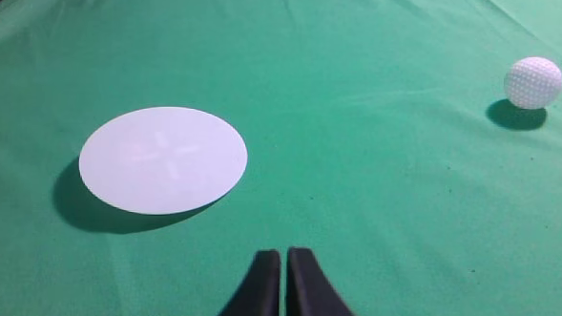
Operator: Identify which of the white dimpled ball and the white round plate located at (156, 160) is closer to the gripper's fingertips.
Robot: the white round plate
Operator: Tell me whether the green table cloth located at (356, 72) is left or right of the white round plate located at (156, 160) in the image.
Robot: right
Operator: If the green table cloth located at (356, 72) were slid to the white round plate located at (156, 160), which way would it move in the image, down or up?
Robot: down
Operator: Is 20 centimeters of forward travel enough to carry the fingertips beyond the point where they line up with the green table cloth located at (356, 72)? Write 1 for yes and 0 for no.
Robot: 0
